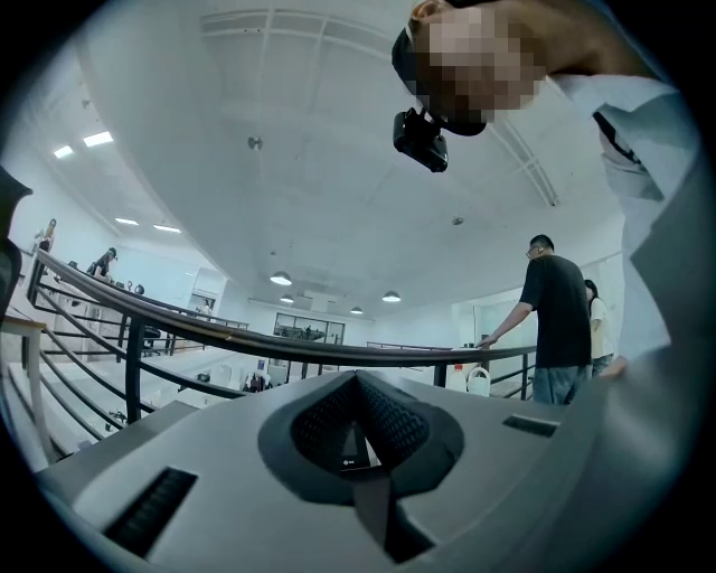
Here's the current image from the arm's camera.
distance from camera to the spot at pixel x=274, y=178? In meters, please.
Close to 2.635 m.
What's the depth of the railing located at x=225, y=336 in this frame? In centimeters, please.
It's about 47.8 cm away.
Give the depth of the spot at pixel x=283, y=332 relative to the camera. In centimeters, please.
Estimated at 631.9 cm.
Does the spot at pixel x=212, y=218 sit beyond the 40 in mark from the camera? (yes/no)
yes
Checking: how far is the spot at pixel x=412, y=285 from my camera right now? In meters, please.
Roughly 5.571 m from the viewpoint.
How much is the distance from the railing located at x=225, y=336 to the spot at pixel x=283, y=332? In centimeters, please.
Approximately 660.3 cm.
